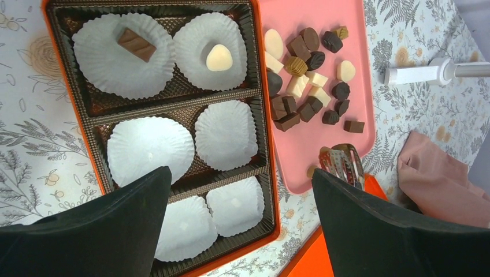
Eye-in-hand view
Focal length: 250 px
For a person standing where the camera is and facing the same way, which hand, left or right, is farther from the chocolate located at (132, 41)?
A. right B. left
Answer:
A.
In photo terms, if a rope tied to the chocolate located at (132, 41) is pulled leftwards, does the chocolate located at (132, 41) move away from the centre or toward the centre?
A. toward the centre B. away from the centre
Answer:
B.
